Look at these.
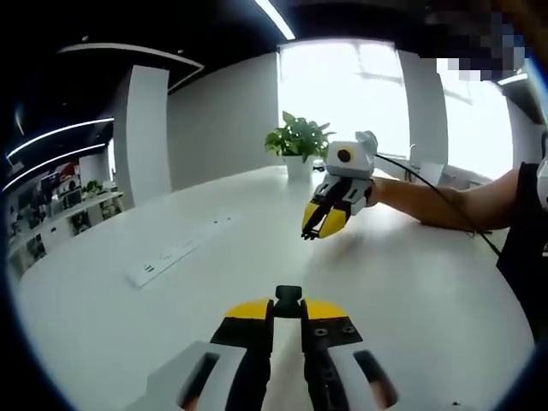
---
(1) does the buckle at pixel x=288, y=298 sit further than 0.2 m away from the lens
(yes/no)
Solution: No.
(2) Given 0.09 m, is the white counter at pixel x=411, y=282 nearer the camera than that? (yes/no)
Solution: No.
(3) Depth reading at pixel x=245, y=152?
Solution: ~2.410 m.
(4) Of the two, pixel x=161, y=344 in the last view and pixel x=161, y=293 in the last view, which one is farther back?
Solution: Pixel x=161, y=293 in the last view.
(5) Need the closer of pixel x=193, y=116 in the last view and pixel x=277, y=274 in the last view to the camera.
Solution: Pixel x=277, y=274 in the last view.
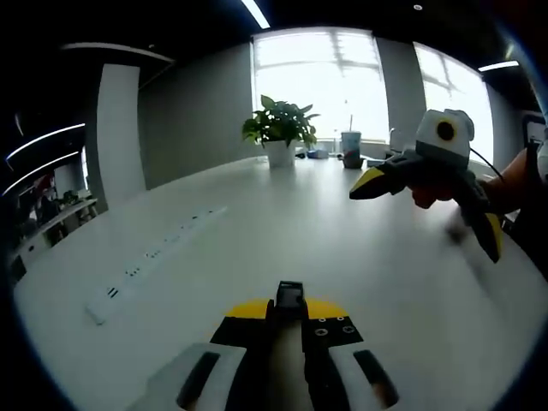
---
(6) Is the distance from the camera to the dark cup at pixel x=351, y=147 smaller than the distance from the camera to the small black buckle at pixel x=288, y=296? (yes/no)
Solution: No.
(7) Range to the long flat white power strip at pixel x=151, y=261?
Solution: ~0.193 m.
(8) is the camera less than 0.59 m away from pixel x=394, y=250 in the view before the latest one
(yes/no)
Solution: Yes.
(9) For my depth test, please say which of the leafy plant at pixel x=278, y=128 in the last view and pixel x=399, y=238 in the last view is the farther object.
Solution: The leafy plant at pixel x=278, y=128 in the last view.
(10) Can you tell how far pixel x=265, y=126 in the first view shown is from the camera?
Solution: ~2.231 m.
